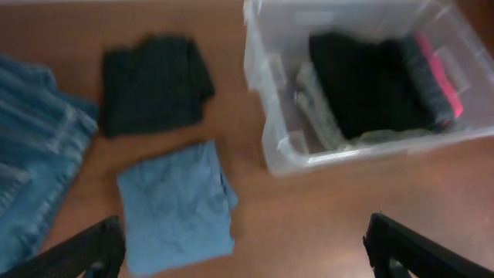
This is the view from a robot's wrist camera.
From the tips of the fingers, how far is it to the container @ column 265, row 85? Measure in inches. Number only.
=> 10.0
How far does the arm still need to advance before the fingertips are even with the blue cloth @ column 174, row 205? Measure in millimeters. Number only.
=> 191
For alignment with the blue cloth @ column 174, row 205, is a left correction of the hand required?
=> yes
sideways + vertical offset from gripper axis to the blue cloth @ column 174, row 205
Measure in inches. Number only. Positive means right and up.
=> (-3.9, -6.0)
